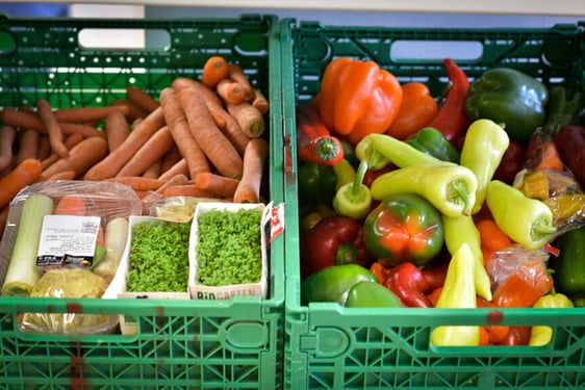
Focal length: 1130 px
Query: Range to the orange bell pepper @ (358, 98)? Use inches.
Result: 54.5 in
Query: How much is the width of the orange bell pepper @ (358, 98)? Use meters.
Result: 0.099 m
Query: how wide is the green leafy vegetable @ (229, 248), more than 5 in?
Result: No
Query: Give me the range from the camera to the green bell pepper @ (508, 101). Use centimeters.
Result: 138.0 cm
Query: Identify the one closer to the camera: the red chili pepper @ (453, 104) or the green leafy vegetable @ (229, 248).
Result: The green leafy vegetable
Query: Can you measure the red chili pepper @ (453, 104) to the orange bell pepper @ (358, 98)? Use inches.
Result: 5.1 in
